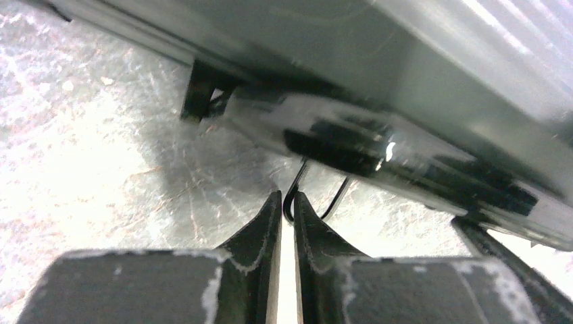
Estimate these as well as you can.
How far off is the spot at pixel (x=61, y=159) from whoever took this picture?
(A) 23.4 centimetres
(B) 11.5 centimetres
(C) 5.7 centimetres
(B)
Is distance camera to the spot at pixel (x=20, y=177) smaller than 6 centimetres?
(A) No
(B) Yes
(A)
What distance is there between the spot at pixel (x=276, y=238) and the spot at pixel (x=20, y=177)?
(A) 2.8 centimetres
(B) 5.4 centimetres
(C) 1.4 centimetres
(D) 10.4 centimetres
(D)
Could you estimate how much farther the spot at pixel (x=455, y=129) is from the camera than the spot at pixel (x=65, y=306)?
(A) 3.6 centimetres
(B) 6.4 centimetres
(A)
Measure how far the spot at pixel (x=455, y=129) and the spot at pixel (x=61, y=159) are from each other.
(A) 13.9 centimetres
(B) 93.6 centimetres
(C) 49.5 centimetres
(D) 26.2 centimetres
(A)
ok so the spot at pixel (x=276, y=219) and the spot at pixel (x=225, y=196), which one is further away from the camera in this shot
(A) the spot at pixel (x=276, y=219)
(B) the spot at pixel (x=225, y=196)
(B)
